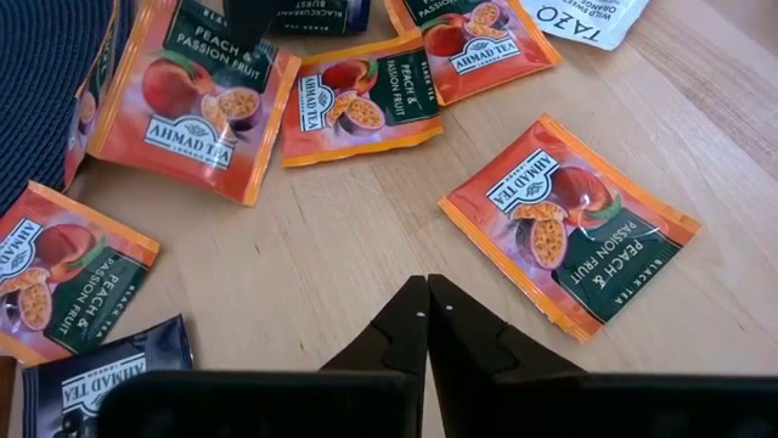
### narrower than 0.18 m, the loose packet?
yes

